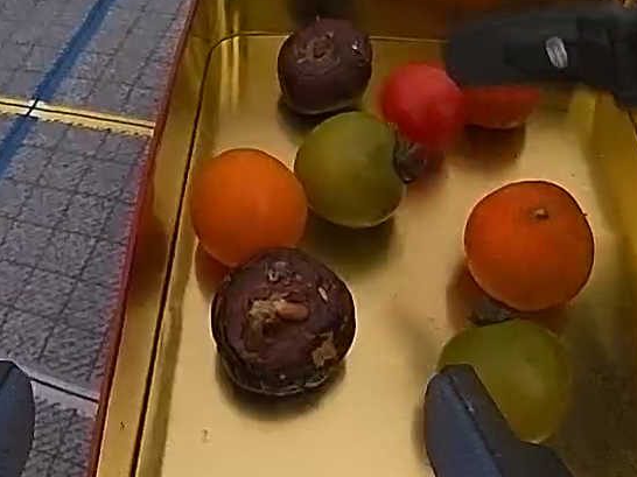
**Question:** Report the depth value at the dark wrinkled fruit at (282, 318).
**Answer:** 184 millimeters.

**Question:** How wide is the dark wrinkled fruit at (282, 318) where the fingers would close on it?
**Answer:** 38 millimeters.

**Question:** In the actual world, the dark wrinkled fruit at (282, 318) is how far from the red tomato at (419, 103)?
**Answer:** 100 millimeters.

